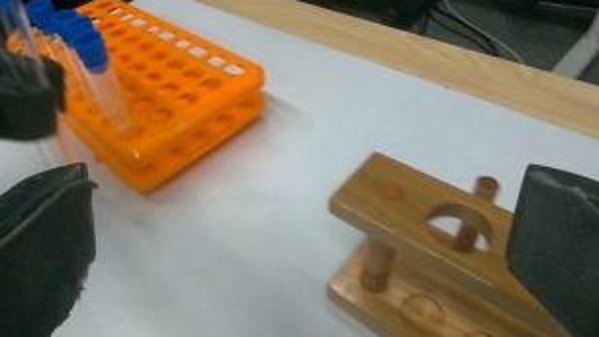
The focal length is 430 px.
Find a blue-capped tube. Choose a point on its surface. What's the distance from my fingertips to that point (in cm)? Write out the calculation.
Where the fingertips would meet: at (289, 181), depth ≈ 11.2 cm
Blue-capped tube: at (91, 46), depth ≈ 22.0 cm
Ahead = object depth - fingertip depth = 22.0 - 11.2 = 10.8 cm
Right of the fingertips ≈ -9.4 cm
Down from the fingertips ≈ -6.4 cm
Distance = √(ahead² + right² + down²) = √(10.8² + (-9.4)² + (-6.4)²) = 15.7 cm
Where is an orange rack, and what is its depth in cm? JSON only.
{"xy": [190, 85], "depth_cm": 31.0}
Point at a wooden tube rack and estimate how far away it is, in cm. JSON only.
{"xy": [431, 288], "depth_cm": 21.1}
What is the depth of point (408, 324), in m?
0.20
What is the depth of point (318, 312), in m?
0.23
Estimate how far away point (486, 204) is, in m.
0.16
